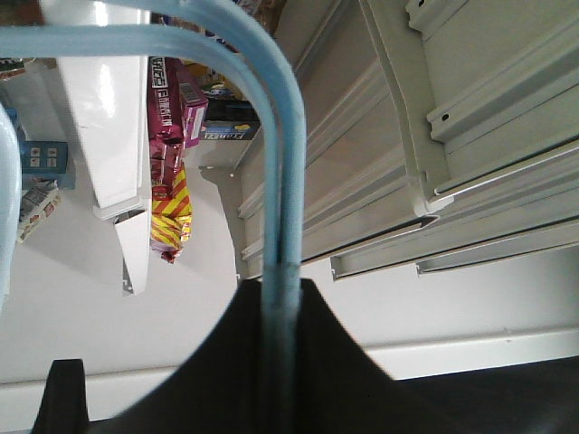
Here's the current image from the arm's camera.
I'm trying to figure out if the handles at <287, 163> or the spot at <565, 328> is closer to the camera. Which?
the handles at <287, 163>

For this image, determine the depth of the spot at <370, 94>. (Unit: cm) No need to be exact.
about 54 cm

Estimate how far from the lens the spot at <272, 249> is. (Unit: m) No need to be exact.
about 0.10 m

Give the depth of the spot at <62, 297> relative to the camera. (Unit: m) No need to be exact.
about 1.22 m

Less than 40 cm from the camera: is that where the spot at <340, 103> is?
nope

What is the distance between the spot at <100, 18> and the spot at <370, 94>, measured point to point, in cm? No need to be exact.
about 43 cm

